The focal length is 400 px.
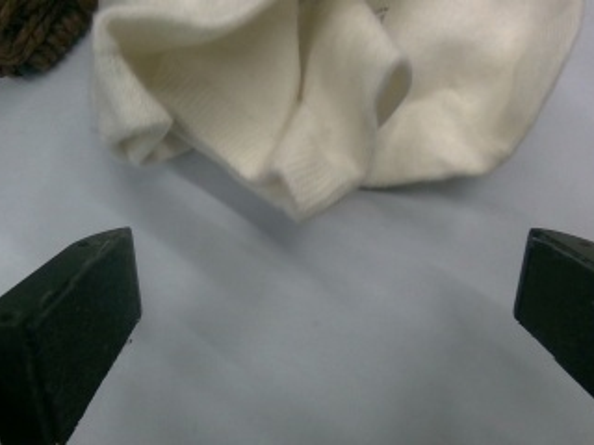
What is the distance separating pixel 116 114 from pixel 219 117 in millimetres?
28

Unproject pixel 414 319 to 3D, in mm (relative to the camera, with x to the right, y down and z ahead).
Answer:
(33, 27, 114)

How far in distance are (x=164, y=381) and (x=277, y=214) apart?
0.056 m

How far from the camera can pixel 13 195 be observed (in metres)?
0.125

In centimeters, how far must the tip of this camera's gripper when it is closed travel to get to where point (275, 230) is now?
1.8

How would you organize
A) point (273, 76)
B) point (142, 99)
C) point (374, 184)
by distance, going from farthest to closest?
1. point (374, 184)
2. point (273, 76)
3. point (142, 99)

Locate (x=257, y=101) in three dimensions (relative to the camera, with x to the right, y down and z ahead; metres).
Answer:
(-0.011, -0.032, 0.106)

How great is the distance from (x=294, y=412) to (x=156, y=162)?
0.081m

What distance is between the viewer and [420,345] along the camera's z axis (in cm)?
11.2

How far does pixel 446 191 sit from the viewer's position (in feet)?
0.414

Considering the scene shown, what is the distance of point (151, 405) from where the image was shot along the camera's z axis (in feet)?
0.350

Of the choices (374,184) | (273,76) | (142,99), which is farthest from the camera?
(374,184)

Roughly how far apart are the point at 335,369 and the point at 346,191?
0.161 feet

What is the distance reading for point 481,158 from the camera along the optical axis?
117 mm

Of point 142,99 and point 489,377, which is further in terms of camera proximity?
point 489,377

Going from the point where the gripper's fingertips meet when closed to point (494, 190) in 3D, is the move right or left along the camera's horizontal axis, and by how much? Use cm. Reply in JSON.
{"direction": "right", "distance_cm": 5.4}

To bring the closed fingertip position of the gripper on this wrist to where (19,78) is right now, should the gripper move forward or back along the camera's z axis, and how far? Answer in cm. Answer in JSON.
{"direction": "forward", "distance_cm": 2.6}

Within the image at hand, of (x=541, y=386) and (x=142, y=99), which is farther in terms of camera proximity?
(x=541, y=386)

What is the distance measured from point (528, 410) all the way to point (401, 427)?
34mm

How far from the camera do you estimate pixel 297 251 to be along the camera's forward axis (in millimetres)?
120

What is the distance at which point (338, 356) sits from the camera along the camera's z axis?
111mm

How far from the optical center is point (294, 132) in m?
0.102

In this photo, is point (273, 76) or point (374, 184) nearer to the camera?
point (273, 76)

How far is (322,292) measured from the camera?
116 millimetres

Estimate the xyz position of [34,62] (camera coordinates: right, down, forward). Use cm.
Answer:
(-8.7, -5.4, 13.3)

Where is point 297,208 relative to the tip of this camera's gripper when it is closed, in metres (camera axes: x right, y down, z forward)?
(-0.008, -0.010, -0.017)

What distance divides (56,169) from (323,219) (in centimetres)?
8.7
